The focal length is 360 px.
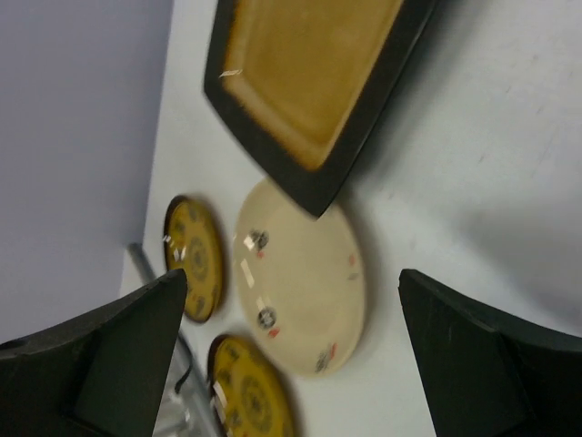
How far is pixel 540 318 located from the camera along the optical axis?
0.527 feet

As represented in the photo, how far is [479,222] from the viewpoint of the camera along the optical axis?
17.8 cm

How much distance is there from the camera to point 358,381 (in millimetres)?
249

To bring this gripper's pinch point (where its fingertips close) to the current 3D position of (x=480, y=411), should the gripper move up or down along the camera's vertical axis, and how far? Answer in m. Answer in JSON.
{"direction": "down", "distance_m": 0.022}

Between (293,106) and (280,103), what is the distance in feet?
0.049

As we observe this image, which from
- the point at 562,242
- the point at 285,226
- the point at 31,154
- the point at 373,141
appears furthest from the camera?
the point at 31,154

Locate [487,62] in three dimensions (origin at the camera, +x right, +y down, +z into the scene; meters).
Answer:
(0.092, -0.075, 0.168)

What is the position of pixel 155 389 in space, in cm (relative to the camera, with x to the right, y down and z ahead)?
(-4.5, 5.4, 11.4)

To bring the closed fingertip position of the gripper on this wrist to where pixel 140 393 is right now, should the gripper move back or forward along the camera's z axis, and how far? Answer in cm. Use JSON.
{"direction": "back", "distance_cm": 4.5}

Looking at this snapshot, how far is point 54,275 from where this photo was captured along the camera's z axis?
1.975ft

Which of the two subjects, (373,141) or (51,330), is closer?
(51,330)

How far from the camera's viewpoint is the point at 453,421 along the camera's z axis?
99 mm

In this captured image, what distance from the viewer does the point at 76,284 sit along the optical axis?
638mm

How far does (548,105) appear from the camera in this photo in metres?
0.152

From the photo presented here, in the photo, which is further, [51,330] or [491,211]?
[491,211]

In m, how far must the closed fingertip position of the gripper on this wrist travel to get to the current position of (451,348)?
0.068

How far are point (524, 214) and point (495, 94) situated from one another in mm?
58

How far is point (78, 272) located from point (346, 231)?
0.575 m

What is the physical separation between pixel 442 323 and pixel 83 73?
51.3 cm

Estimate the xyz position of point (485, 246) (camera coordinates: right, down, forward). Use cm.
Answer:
(9.4, 1.3, 17.7)

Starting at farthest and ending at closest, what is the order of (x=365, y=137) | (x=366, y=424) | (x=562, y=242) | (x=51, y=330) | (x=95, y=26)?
1. (x=95, y=26)
2. (x=366, y=424)
3. (x=365, y=137)
4. (x=562, y=242)
5. (x=51, y=330)

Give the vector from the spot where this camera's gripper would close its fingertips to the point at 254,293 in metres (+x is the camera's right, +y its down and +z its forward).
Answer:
(-0.036, 0.044, 0.183)

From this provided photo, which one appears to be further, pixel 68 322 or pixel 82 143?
pixel 82 143

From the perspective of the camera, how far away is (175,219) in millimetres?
451

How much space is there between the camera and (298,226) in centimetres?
27.8

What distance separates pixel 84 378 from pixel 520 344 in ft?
0.296

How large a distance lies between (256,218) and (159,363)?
0.205 metres
